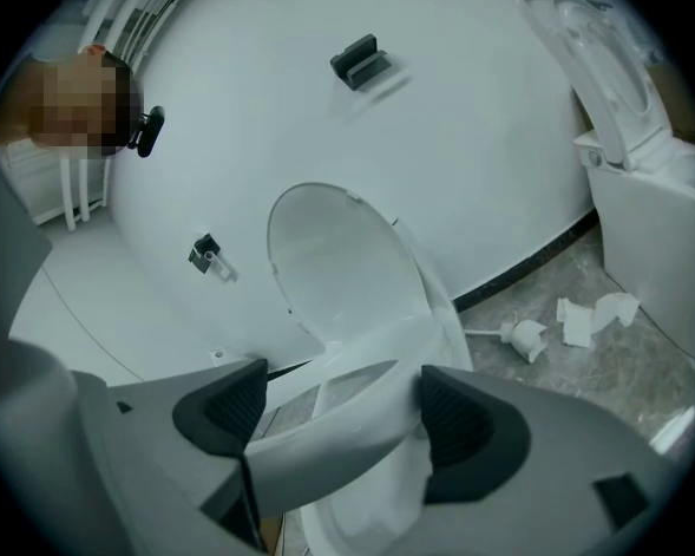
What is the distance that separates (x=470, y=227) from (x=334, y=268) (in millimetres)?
547

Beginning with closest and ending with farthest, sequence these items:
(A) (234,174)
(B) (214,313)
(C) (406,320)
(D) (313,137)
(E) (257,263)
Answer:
1. (C) (406,320)
2. (D) (313,137)
3. (A) (234,174)
4. (E) (257,263)
5. (B) (214,313)

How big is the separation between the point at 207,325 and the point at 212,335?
128 millimetres

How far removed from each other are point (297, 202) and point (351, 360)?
1.316 ft

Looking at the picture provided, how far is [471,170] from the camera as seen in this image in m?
0.488

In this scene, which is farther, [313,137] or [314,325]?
[313,137]

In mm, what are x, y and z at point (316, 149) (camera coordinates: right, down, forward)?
(-108, -459, 547)

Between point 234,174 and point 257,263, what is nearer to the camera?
point 234,174

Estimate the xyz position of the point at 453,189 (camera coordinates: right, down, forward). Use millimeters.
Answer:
(373, -310, 533)

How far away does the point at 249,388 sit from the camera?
6.7 centimetres

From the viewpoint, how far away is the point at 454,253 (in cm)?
64.0

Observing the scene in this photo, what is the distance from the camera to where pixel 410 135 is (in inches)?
18.75

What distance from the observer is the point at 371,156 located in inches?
20.99

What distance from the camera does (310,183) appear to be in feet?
1.197

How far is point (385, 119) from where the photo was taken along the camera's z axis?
1.524 feet

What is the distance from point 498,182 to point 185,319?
2305 mm

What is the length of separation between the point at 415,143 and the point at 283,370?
5.283ft

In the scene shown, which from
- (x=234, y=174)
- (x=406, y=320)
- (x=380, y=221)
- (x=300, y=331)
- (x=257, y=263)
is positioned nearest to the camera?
(x=380, y=221)

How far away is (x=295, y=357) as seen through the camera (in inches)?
45.66

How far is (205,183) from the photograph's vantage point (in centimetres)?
66.0

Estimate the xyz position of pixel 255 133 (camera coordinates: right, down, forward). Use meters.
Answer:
(-0.360, -0.568, 0.535)

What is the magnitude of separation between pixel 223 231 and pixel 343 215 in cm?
74.8

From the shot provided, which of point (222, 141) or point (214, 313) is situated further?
point (214, 313)
